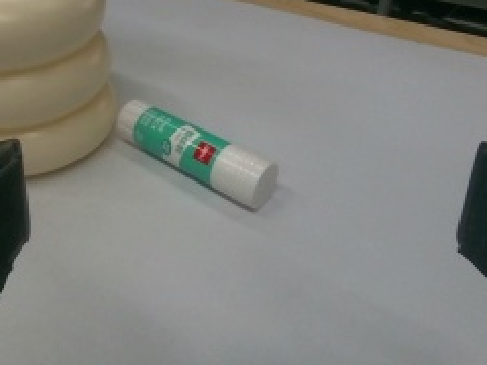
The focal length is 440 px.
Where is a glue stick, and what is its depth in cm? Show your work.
Position in the image: (229, 168)
Endpoints: (186, 172), (207, 130)
Span in the image = sqrt((207 - 186)^2 + (172 - 130)^2) = 47 px
Real span: about 2.5 cm
Distance = focal length * real span / span in the image = 440 * 2.5 / 47 = 23.4 cm
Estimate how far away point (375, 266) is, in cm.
19.9
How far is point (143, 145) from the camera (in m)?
0.254
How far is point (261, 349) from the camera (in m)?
0.168
